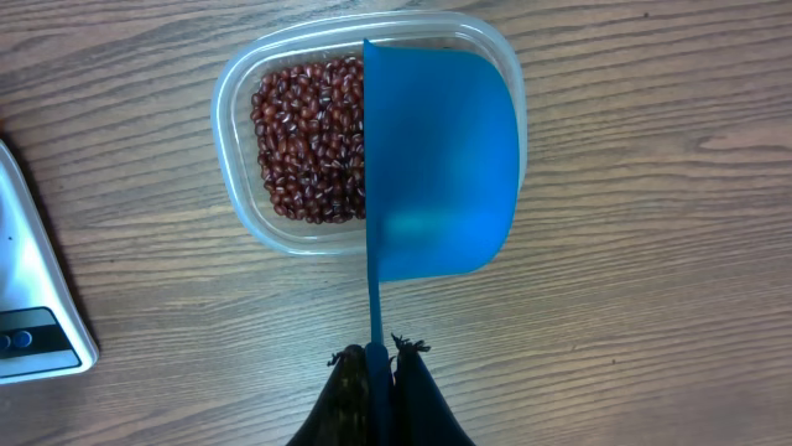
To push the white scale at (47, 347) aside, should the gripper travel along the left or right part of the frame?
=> Left
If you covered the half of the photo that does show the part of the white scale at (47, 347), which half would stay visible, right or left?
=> Right
